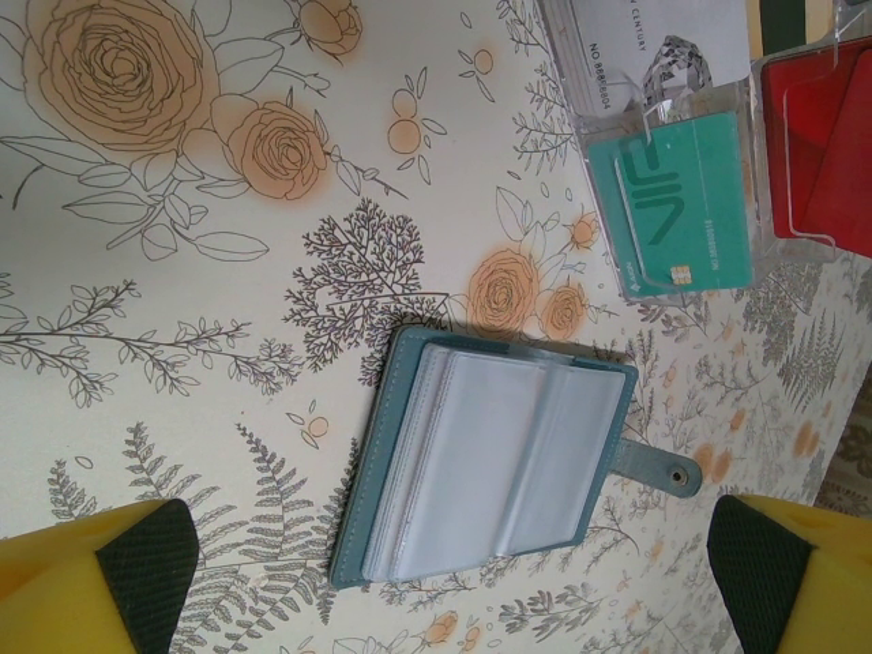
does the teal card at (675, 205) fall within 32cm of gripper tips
Yep
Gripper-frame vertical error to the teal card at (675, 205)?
It's 2.0cm up.
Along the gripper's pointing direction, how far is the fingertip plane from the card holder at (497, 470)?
Approx. 10.8cm.
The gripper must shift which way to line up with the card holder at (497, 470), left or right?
Confirmed: right.
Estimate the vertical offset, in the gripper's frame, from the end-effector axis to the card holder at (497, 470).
Move the gripper 8.2cm down.
